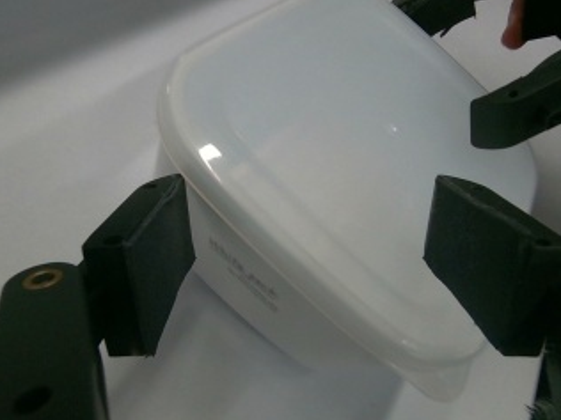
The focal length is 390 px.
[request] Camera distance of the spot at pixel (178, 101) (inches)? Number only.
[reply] 3.6
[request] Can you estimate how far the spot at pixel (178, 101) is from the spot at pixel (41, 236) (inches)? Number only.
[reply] 2.9
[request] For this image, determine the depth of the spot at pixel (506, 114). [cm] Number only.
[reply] 11.4
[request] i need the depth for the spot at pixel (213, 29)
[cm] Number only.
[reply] 20.3
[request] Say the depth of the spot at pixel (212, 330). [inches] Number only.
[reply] 5.3
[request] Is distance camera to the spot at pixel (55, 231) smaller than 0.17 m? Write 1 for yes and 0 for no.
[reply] 1
